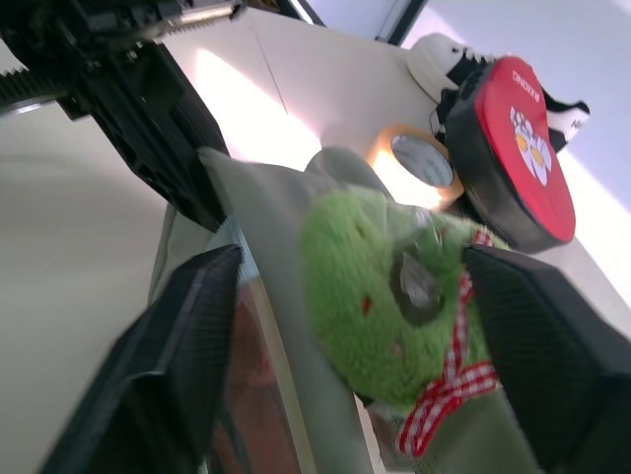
What distance is the green plush keychain at (366,295) from the camera at in m? Leave out the unit.
0.102
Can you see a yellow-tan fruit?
no
